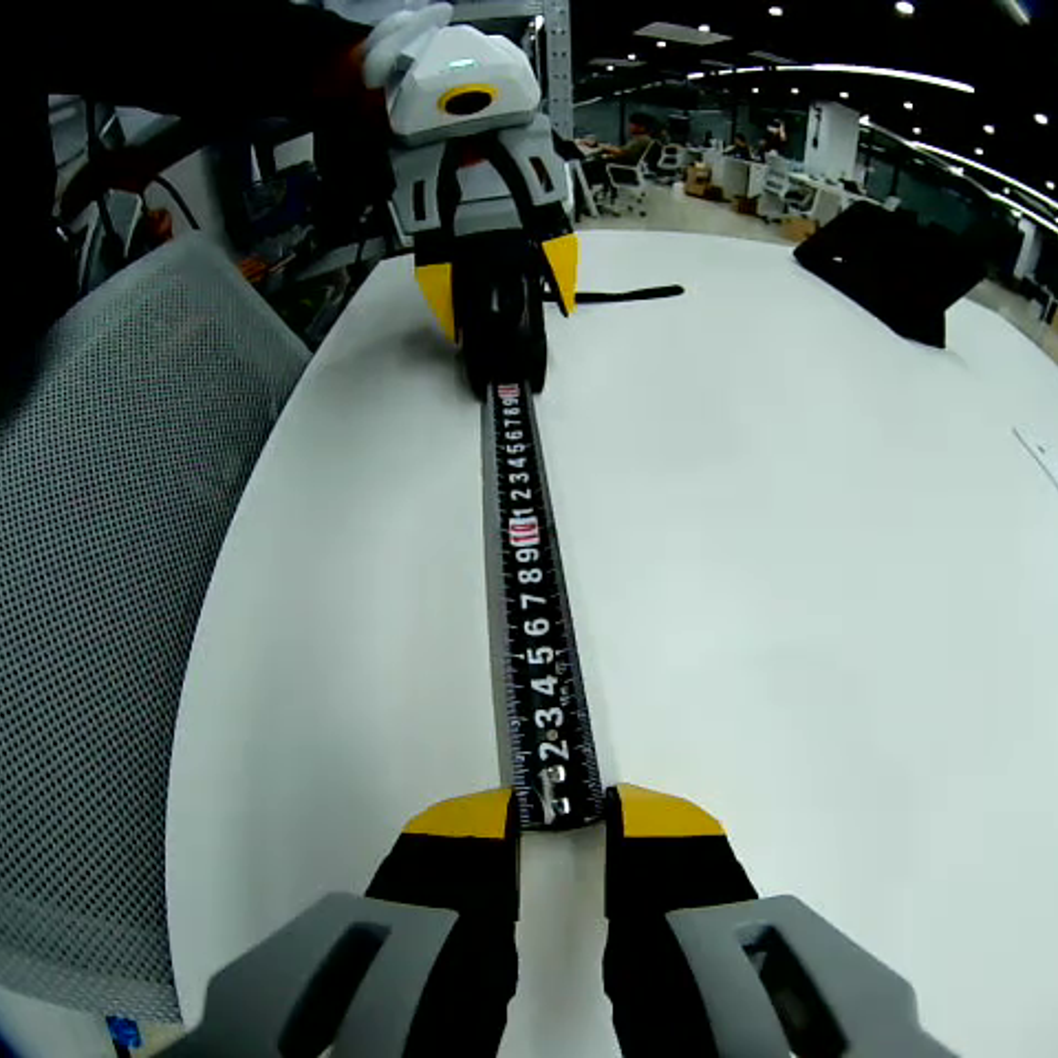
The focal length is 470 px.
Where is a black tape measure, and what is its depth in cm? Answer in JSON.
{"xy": [556, 783], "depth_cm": 11.7}
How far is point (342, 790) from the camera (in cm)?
12.9
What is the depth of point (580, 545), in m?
0.186
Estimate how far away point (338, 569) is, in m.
0.183
